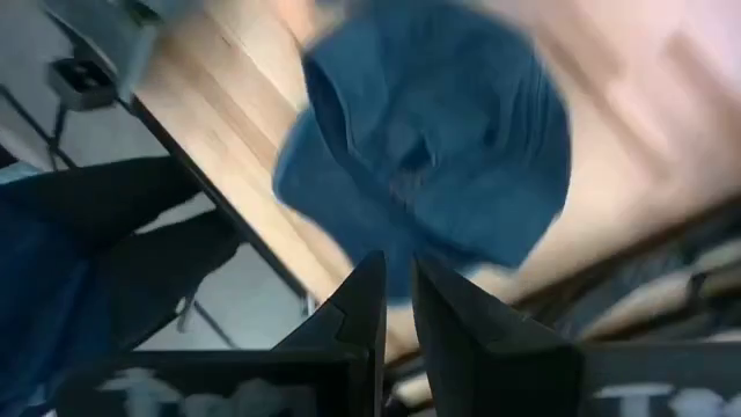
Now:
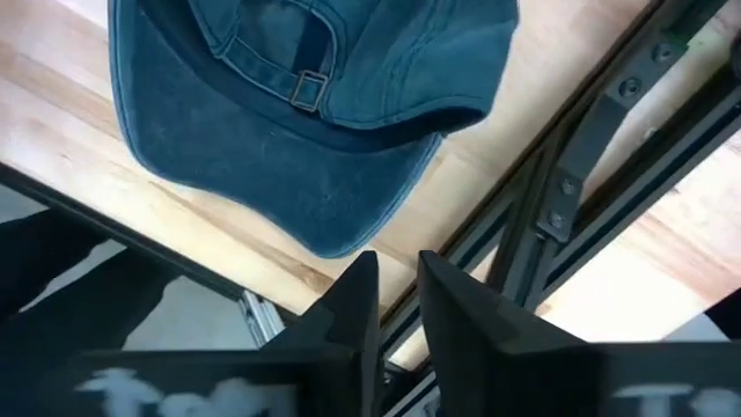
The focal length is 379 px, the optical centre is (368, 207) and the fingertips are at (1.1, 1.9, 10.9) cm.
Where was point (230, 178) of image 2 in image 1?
[329, 220]
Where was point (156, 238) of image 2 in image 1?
[254, 224]
